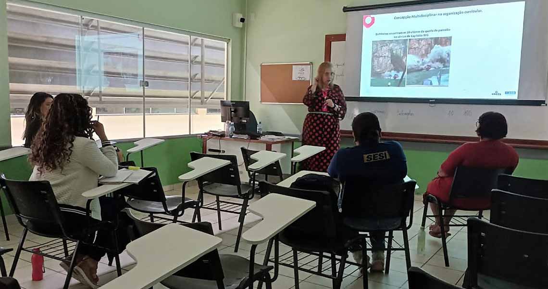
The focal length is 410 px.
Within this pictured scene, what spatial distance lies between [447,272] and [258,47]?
171 inches

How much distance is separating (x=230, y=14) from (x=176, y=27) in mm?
1051

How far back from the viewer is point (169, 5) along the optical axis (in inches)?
209

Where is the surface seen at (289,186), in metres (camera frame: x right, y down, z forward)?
(0.09, 0.24, 2.37)

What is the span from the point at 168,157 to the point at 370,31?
10.1 feet

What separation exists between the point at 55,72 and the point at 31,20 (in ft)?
1.75

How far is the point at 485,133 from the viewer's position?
3064 mm

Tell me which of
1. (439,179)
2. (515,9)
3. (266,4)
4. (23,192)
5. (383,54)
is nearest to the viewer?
(23,192)

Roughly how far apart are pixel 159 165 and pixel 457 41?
3.89 metres

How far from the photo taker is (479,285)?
173 cm

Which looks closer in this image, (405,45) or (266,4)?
(405,45)

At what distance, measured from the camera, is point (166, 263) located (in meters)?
1.24

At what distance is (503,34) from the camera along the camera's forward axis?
174 inches

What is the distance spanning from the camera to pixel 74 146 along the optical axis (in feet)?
7.97

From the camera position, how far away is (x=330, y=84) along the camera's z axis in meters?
4.91

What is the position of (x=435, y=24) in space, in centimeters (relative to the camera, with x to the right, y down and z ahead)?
(186, -138, 478)

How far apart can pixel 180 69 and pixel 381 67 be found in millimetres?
2672

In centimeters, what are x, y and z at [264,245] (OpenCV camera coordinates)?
(-8, 84, 347)

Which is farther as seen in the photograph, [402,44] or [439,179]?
[402,44]

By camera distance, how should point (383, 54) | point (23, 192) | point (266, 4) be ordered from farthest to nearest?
point (266, 4) > point (383, 54) > point (23, 192)

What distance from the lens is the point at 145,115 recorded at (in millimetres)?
5238

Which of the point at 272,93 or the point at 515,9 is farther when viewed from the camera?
the point at 272,93

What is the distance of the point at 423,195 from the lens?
346cm
